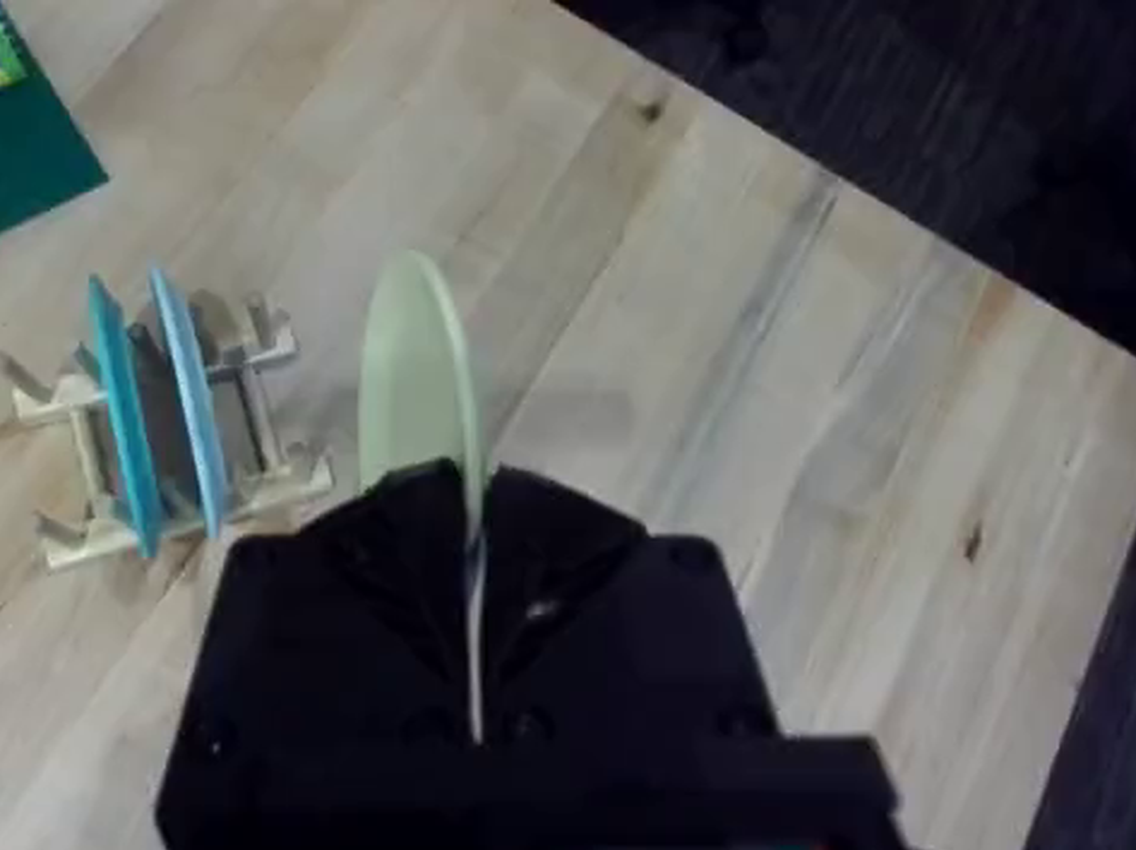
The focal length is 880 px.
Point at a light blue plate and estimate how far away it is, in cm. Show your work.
Pixel: (205, 443)
Edge pixels: (169, 285), (222, 522)
Size in the image = sqrt((222 - 169)^2 + (522 - 285)^2) = 243 px
True size: about 8.8 cm
Distance = focal length * true size / size in the image = 880 * 8.8 / 243 = 31.9 cm
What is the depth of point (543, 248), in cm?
46.3
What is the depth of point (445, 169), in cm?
46.7
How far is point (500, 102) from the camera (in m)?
0.482
